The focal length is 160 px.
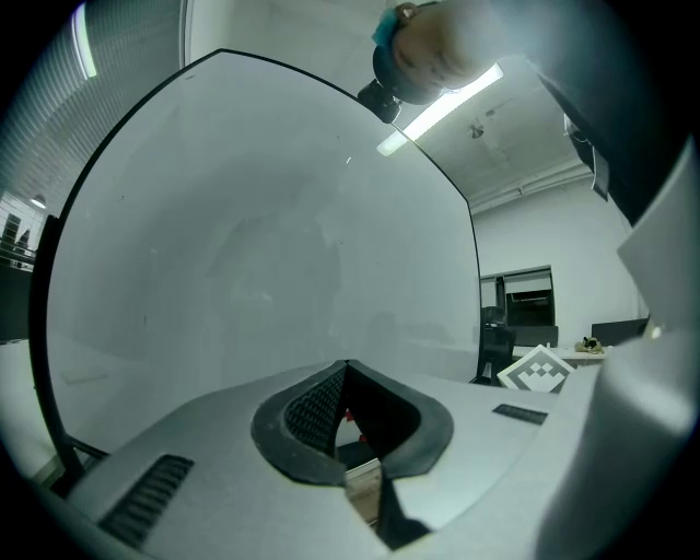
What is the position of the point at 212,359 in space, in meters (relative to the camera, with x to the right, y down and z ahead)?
(-0.145, 0.085, 0.136)

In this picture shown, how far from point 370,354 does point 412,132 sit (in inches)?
99.98

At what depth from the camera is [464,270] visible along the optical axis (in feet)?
1.687

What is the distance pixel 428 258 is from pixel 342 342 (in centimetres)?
28.8

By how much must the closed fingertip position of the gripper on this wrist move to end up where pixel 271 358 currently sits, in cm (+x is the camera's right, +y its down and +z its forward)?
(-9.8, 3.8, 6.1)

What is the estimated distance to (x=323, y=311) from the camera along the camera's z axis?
0.215 m

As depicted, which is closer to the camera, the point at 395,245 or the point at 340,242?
the point at 340,242

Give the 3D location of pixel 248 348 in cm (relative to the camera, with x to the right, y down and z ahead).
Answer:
(-11.2, 7.7, 15.9)

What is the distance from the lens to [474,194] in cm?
257.1

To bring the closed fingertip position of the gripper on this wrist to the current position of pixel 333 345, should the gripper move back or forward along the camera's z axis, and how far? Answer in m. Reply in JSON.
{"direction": "forward", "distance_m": 0.107}

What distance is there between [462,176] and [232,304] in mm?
3555

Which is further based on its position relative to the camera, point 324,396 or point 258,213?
point 258,213

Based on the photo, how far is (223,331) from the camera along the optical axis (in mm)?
147

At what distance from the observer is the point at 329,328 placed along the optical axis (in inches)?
8.55

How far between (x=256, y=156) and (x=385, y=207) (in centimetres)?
24.4

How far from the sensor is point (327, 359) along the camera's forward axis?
20.9 cm

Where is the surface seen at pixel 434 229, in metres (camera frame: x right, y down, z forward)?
(0.239, -0.142, 0.422)

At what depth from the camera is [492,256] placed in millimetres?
2559

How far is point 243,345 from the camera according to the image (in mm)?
156

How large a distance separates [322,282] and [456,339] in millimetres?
449

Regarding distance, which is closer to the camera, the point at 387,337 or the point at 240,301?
the point at 240,301

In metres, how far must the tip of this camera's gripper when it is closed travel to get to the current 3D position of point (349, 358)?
0.133

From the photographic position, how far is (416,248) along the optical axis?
0.352 metres

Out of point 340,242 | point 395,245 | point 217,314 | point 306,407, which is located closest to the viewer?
point 306,407

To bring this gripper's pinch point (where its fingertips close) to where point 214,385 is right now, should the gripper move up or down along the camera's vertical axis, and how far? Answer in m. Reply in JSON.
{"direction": "down", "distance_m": 0.061}

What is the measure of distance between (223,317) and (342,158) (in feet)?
1.051

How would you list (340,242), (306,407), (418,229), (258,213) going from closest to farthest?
(306,407)
(258,213)
(340,242)
(418,229)
